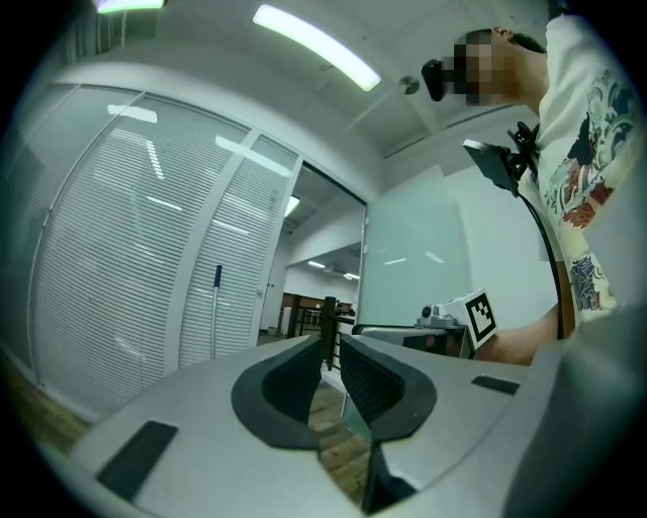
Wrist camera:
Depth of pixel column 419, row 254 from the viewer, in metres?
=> 1.131 metres.
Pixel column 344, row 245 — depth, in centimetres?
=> 284.9 centimetres.
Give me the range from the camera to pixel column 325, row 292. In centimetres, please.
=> 557.2 centimetres.
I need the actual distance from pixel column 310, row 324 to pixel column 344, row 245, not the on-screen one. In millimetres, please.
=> 2926 millimetres.
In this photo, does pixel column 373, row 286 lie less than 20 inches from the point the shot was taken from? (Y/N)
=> N.
